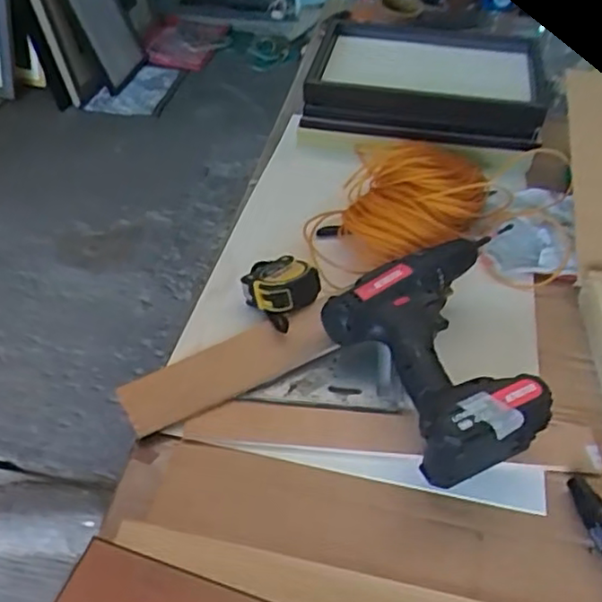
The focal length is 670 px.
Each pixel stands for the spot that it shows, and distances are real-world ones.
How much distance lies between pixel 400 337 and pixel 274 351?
119 millimetres

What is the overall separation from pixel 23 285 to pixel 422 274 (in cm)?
150.1

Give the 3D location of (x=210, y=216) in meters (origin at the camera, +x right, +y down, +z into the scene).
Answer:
(-0.284, -0.265, 2.100)

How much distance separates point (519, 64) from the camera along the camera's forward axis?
3.207 feet

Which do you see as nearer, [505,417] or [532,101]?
[505,417]

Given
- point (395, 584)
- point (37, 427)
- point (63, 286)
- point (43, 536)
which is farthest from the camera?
point (63, 286)

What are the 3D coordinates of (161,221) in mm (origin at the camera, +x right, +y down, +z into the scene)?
(-438, -252, 2103)

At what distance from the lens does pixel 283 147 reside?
995mm

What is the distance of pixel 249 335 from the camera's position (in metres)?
0.65

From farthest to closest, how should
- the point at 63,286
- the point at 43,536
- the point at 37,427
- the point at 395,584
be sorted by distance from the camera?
the point at 63,286 > the point at 37,427 > the point at 43,536 > the point at 395,584

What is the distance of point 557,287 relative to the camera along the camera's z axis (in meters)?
0.75

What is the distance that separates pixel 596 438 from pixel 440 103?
53.4 cm

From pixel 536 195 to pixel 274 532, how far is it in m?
0.57

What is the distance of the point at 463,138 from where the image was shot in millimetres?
938

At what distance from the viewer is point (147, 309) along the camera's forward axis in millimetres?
1821

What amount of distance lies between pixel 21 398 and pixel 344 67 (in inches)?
43.24

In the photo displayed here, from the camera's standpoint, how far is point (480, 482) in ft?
1.85

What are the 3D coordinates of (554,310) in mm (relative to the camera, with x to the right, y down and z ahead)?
(270, 10, 726)

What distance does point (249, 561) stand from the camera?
507 millimetres

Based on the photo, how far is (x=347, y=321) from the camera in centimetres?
61.7

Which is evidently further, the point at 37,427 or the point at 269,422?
the point at 37,427

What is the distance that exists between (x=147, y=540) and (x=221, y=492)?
6.7 cm

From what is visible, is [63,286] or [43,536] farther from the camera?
[63,286]
